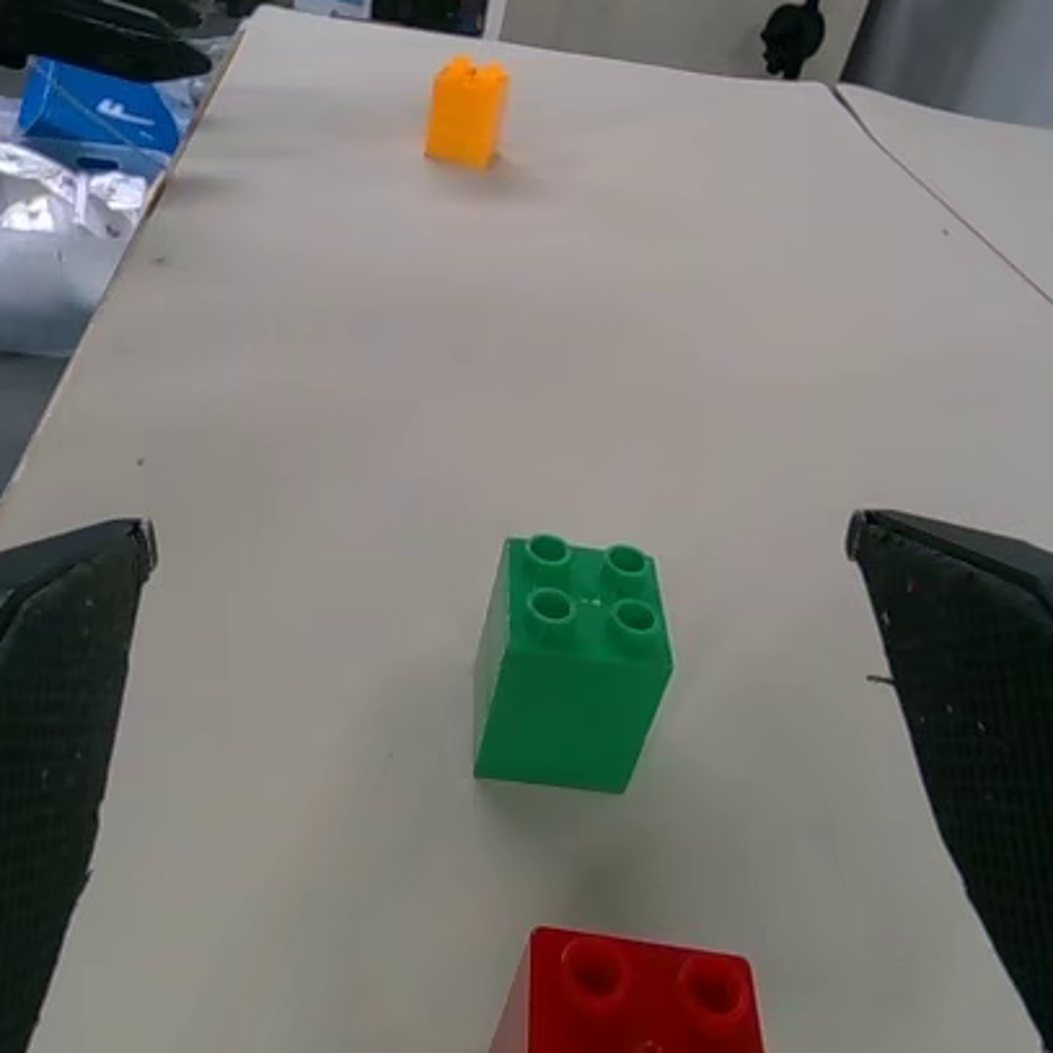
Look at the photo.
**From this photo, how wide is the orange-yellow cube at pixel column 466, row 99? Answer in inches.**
1.2 inches

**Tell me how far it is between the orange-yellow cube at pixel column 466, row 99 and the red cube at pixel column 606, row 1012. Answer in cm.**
41.0 centimeters

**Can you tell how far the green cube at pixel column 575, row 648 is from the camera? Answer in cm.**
18.3 centimeters

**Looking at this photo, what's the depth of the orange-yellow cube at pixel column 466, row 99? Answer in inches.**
18.2 inches

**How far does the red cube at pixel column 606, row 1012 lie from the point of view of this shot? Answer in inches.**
5.0 inches

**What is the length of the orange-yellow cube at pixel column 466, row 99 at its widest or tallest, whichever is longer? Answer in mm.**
45 millimeters

